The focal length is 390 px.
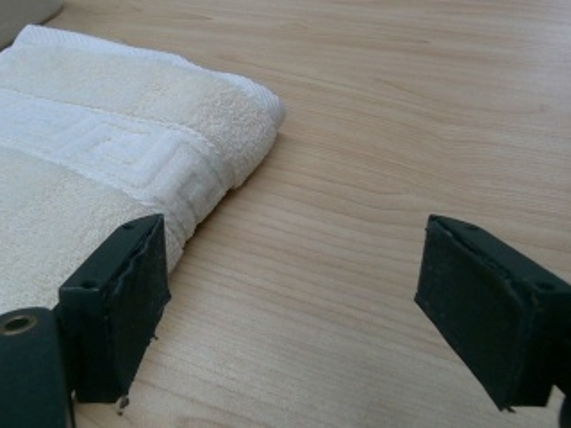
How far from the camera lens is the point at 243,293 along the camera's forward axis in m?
0.160

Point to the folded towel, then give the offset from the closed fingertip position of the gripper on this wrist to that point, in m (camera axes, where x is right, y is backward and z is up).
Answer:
(16, 205), offset (-0.102, -0.026, 0.009)

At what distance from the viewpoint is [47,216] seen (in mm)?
135

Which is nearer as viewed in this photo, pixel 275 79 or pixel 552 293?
pixel 552 293

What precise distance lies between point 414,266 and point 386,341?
36 mm

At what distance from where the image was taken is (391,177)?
0.199m

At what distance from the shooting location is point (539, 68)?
25.5 centimetres

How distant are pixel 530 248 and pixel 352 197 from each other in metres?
0.078

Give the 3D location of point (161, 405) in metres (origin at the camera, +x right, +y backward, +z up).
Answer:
(-0.043, -0.132, -0.067)

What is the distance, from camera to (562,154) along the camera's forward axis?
0.206 meters

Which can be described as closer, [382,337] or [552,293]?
[552,293]

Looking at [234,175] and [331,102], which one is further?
[331,102]

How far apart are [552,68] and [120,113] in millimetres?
261

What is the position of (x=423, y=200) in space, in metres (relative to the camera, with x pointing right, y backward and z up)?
(0.065, -0.188, 0.006)

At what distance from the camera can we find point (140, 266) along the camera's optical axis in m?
0.078

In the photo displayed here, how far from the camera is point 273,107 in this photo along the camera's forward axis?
0.659 feet

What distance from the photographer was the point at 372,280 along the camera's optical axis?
0.162 metres

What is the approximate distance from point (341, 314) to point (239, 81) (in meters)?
0.124
